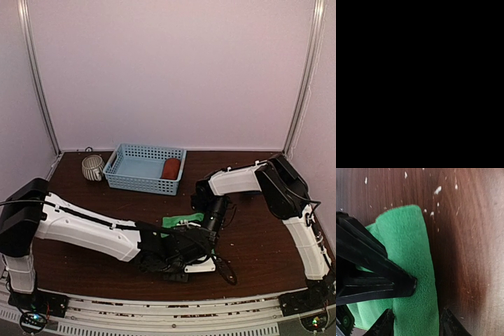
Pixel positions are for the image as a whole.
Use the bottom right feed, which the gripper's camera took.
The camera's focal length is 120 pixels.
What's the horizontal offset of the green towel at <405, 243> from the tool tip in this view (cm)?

Left by 0.8 cm.

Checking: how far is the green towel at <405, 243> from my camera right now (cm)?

8.3 cm.

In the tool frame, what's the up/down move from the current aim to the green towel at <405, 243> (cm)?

Up by 5.7 cm.

